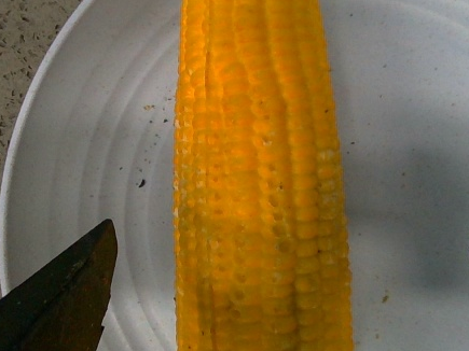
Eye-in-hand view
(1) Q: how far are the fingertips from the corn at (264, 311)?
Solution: 20 mm.
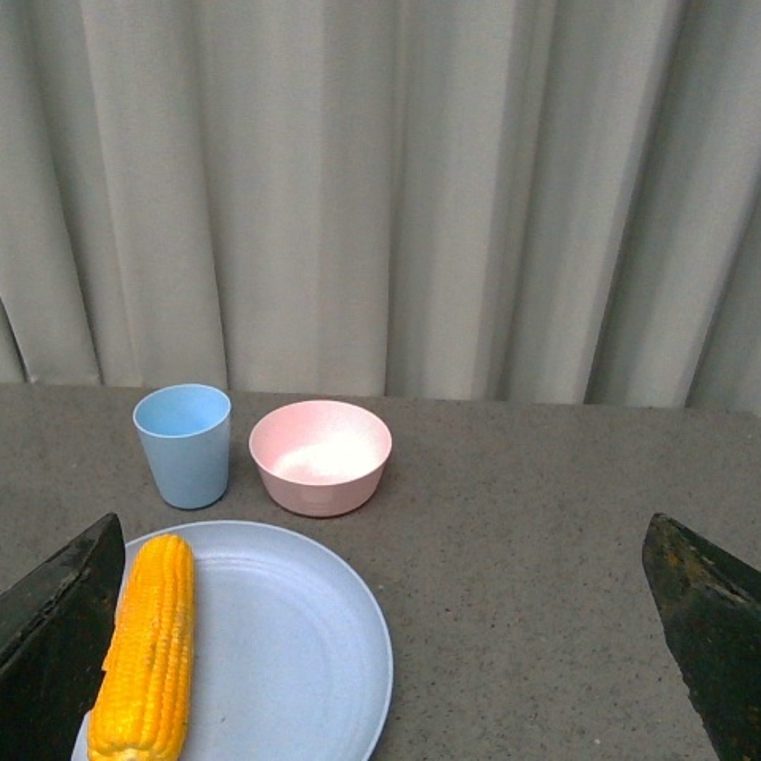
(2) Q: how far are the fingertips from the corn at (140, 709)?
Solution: 280 mm.
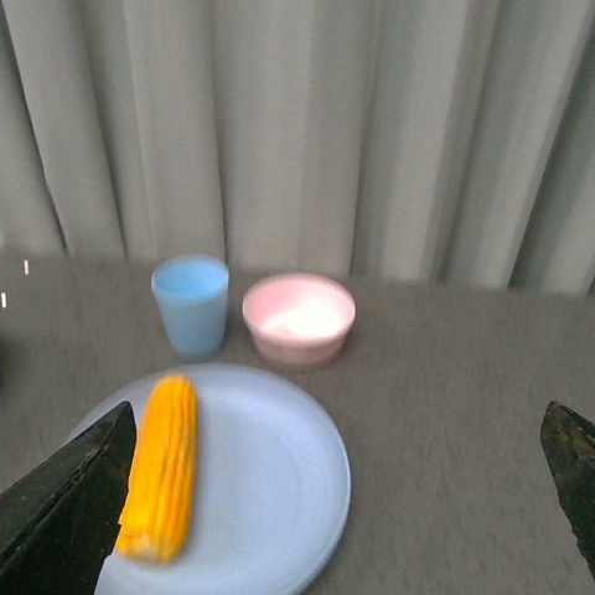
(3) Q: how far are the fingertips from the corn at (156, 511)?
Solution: 266 mm.
